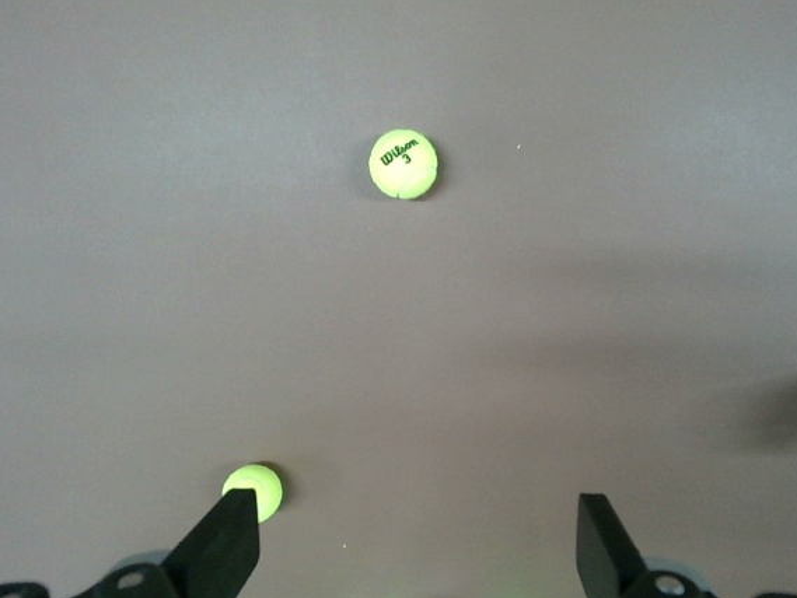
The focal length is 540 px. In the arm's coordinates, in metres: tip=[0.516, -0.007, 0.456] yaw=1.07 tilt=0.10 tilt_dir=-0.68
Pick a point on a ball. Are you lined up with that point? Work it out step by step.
Ball: at (402, 164)
Spot straight below the gripper: (450, 297)
Offset right in the picture ~ -0.042 m
Offset up in the picture ~ 0.143 m
Picture right, in the arm's axes = (cos(yaw), sin(yaw)) = (cos(1.07), sin(1.07)) = (0.480, 0.877)
Picture up, in the arm's axes = (-sin(yaw), cos(yaw)) = (-0.877, 0.480)
Move = offset right * picture right + offset up * picture up = -0.042 * (0.480, 0.877) + 0.143 * (-0.877, 0.480) = (-0.146, 0.032) m
Goal = tip + move = (0.516, -0.007) + (-0.146, 0.032) = (0.370, 0.025) m
Distance to move = sqrt((-0.146)**2 + 0.032**2) = 0.149 m
Lined up (within 0.02 m)? 0.149 >= 0.02, so no
